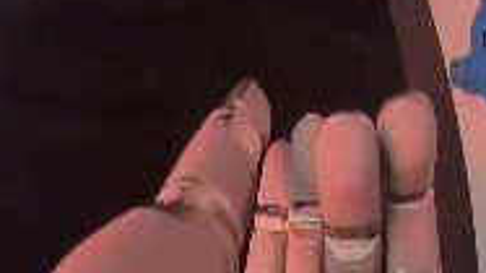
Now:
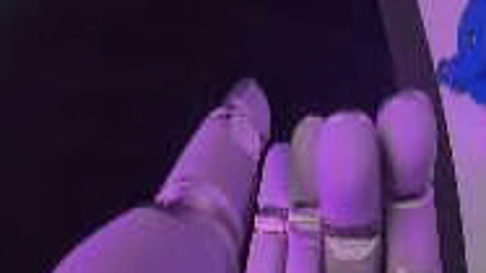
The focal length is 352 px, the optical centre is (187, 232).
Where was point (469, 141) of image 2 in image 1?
[481, 144]
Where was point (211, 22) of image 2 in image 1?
[217, 19]
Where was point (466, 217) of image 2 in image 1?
[478, 220]
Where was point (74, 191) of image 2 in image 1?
[80, 190]
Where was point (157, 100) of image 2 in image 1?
[163, 98]
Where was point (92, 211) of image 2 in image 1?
[98, 211]
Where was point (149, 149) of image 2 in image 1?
[155, 148]
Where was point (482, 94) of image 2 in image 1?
out of view
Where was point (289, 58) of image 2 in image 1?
[296, 55]
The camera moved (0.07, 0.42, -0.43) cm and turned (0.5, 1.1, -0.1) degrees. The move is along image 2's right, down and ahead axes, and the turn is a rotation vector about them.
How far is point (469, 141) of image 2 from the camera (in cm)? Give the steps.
In image 1: (481, 144)
Lens distortion: too large to triangulate
Depth ≈ 19.3 cm
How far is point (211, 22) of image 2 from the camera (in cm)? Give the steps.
In image 1: (217, 19)
Lens distortion: too large to triangulate
Depth ≈ 78.2 cm
